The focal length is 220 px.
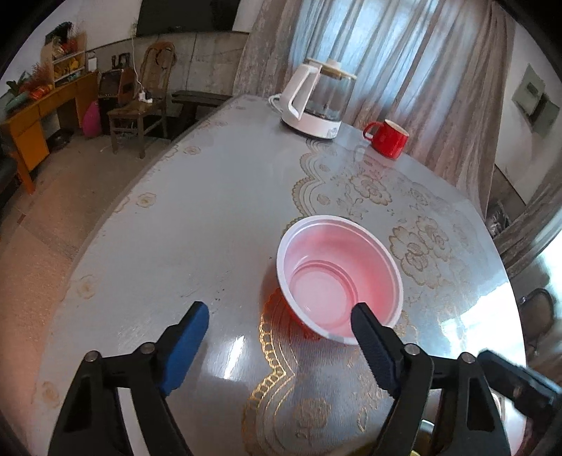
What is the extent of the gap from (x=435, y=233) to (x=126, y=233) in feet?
1.632

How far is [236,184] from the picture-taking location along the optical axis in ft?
0.884

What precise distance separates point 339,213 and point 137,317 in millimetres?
269

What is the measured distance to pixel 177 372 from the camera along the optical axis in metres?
0.069

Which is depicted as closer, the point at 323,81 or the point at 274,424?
the point at 274,424

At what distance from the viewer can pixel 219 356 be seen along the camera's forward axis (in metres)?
0.149

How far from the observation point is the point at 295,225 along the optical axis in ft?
0.573

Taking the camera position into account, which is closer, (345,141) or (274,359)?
(274,359)

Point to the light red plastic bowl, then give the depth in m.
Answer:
(339, 277), 0.219 m

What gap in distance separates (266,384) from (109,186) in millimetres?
1723

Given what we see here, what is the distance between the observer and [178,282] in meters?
0.175

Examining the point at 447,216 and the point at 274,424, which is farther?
the point at 447,216

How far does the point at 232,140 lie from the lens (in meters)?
0.336

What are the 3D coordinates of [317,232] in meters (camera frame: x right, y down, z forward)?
(0.034, -0.011, 0.191)

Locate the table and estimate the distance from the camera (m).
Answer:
[210,218], 0.226 m

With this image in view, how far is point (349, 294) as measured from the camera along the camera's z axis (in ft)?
0.694

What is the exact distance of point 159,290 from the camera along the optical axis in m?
0.165

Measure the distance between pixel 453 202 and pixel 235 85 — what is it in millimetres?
1658

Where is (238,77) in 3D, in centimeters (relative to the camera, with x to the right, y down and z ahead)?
(-31.3, -129.6, 127.6)
